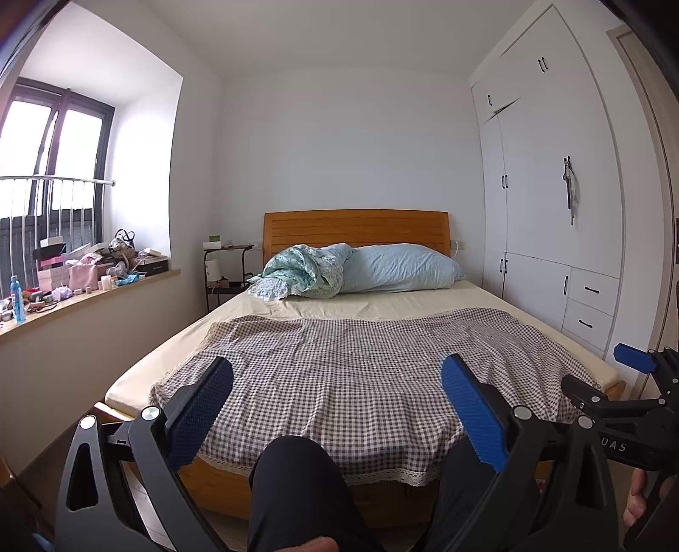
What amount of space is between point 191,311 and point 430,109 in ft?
9.686

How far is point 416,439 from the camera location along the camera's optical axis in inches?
17.74

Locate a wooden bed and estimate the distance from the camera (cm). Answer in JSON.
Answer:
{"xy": [356, 227], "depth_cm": 228.5}

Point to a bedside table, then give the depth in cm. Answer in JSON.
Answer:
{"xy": [228, 290], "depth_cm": 210.6}

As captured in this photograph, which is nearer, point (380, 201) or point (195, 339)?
point (195, 339)

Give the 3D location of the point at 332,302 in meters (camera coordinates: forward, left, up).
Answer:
(1.507, 0.018, -0.100)

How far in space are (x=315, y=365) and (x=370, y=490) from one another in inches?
15.91

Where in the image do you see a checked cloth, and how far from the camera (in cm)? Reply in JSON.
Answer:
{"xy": [339, 361], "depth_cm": 79.0}

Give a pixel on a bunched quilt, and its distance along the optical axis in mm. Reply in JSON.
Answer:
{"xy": [297, 272], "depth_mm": 1550}

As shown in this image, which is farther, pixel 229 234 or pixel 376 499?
pixel 229 234

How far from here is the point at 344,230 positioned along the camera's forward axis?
2290mm

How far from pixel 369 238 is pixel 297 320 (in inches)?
51.83

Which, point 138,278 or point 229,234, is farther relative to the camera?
point 229,234

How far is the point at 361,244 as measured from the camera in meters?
2.281

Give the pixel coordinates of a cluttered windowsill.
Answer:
[84,272]

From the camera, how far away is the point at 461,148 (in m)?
2.141

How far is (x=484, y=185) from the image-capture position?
2.202 meters

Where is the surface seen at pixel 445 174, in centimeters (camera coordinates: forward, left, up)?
(221.1, -106.1, 107.2)

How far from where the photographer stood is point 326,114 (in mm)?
2139

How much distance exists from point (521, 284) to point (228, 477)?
2.185 meters

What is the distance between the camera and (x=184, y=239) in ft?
6.183

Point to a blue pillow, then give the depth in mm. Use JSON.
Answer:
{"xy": [399, 266], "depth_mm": 1687}

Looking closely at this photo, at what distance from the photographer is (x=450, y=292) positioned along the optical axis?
5.312ft
